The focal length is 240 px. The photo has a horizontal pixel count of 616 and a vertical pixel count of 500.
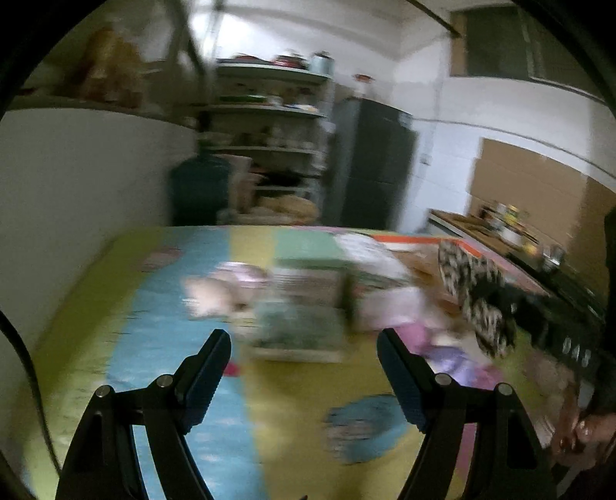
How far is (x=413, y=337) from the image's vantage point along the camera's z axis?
0.750 feet

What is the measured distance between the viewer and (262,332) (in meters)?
0.184

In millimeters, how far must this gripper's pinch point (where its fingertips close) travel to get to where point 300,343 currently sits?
55

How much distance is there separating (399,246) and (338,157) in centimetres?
183.3

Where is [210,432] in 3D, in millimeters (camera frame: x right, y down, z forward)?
(-67, 114, 125)

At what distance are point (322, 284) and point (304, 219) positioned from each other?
3.735 feet

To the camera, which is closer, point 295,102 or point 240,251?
point 240,251

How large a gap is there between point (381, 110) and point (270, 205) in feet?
4.187

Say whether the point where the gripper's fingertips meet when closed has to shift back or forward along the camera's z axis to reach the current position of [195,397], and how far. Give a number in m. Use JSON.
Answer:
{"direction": "back", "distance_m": 0.063}

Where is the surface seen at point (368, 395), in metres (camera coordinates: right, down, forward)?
(0.051, 0.104, 0.169)

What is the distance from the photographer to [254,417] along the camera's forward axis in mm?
142

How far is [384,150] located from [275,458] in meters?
2.175

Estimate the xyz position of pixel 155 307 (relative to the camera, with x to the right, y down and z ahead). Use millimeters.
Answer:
(-167, 43, 222)

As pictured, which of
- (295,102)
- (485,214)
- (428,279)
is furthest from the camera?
(295,102)

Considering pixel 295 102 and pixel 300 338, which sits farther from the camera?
pixel 295 102

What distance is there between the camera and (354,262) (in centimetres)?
24.7

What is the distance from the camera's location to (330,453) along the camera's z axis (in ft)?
0.405

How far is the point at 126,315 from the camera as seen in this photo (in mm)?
201

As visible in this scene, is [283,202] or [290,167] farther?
[290,167]

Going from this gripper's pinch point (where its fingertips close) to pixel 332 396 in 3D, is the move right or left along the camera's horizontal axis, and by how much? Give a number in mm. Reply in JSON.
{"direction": "right", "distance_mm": 21}

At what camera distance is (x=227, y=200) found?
0.951 m

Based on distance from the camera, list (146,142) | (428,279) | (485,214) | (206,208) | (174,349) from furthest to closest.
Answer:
1. (485,214)
2. (206,208)
3. (146,142)
4. (428,279)
5. (174,349)

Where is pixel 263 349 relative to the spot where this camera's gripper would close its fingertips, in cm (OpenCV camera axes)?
(-3.3, 2.9, 4.6)

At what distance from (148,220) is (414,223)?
7.177 feet

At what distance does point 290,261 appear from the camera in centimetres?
20.9

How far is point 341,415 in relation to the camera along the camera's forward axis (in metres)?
0.151

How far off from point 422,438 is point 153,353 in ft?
0.780
